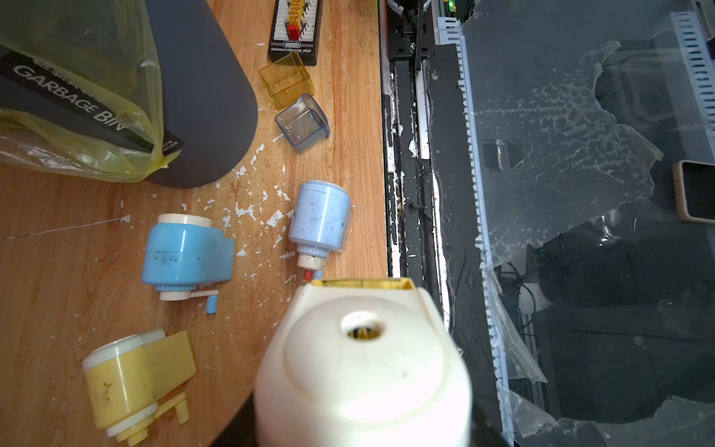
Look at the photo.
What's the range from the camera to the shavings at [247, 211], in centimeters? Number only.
33.1

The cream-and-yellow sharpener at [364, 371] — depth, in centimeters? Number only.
5.5

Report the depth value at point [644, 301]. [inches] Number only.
12.2

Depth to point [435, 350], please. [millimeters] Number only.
62

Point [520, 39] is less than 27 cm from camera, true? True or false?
False.

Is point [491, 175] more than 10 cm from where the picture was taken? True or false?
True.

